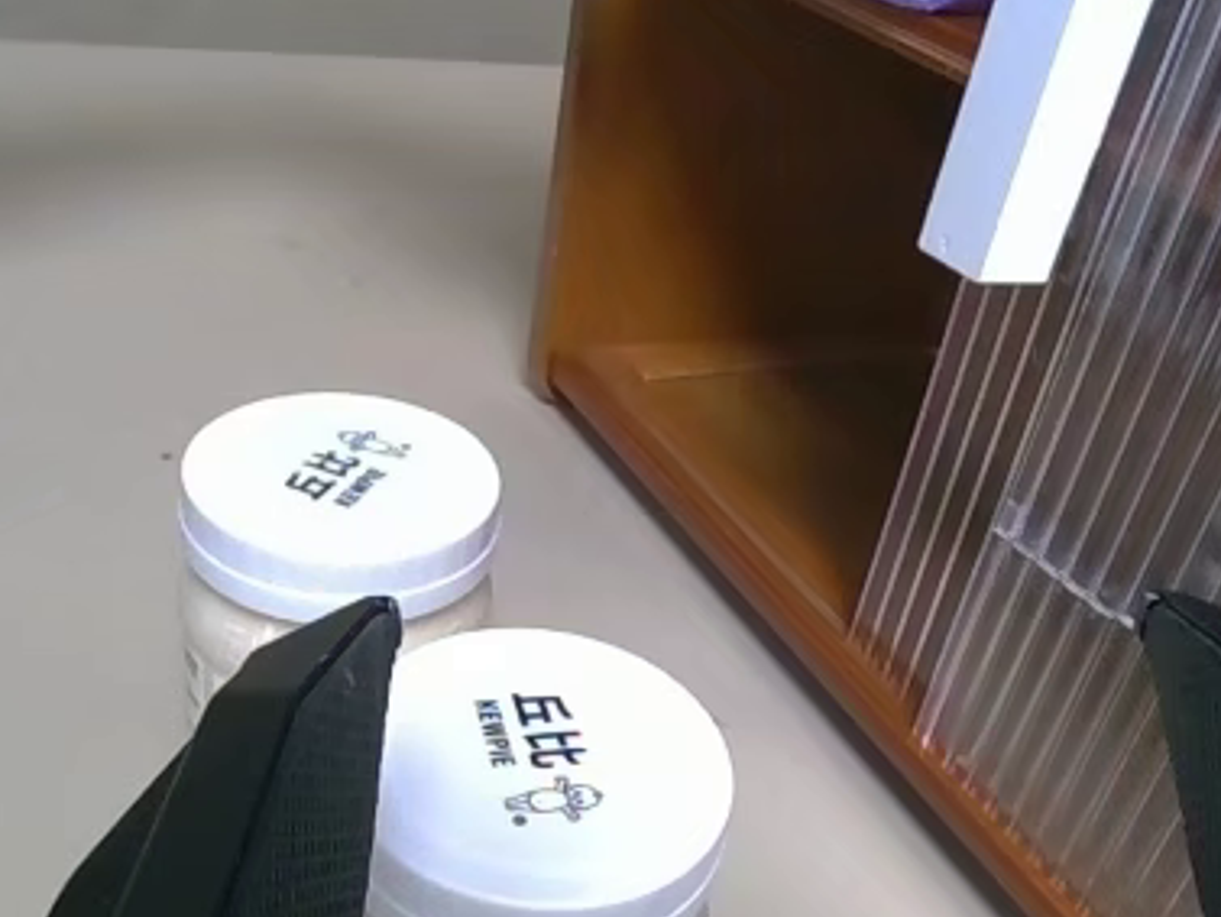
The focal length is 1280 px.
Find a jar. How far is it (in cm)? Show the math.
Position in the image: (322, 500)
Opposite edges: (186, 557), (490, 557)
Span in pixels = 490 - 186 = 304 px
Actual span ≈ 4.9 cm
Distance = focal length · actual span / span in pixels = 1280 · 4.9 / 304 = 20.6 cm
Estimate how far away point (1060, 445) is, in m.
0.247
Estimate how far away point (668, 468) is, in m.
0.374
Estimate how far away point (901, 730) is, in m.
0.296
